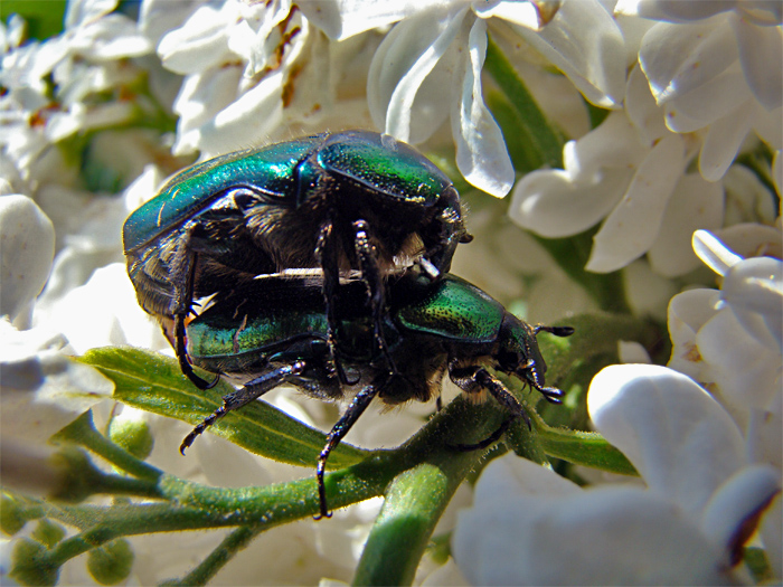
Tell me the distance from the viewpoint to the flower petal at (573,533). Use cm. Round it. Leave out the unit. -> 4
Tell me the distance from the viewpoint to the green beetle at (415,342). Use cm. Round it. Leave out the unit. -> 5
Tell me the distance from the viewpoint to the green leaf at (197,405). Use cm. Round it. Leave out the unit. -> 5
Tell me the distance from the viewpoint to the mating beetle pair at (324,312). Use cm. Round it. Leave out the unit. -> 5
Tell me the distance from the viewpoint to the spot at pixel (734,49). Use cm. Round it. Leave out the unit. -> 6
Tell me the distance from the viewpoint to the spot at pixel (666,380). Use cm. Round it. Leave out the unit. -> 5
